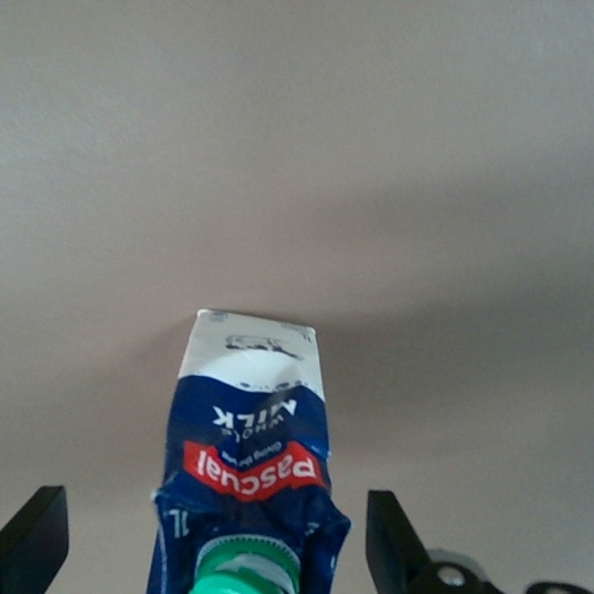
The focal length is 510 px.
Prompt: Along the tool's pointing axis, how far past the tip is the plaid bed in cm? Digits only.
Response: not in view

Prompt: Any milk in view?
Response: yes

